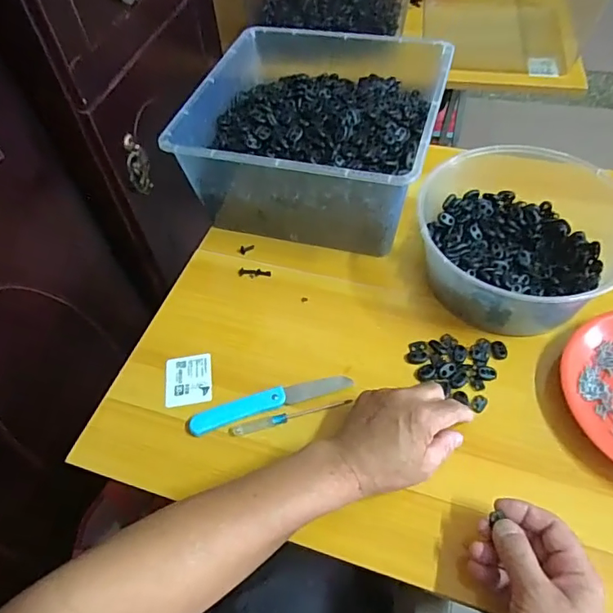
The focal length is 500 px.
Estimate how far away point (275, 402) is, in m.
0.509
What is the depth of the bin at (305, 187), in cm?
66.8
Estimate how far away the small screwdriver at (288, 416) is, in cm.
50.3
